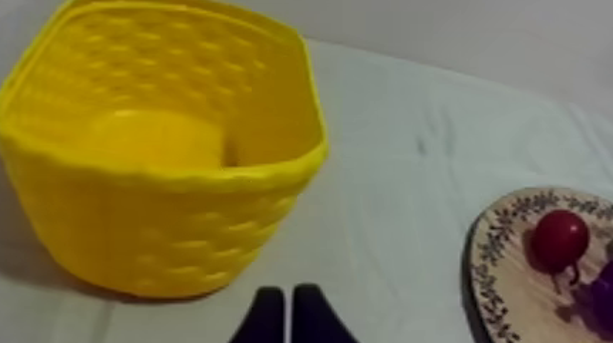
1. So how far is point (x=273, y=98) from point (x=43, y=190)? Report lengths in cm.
About 20.7 centimeters.
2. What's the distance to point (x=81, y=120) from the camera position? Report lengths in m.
Estimated at 0.424 meters.
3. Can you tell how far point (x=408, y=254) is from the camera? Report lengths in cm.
Looks like 42.3 centimeters.
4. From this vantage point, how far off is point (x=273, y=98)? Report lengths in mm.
Approximately 426 millimeters.
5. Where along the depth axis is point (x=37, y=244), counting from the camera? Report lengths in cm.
It's roughly 34.1 centimeters from the lens.
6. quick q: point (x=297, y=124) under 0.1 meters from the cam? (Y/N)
N
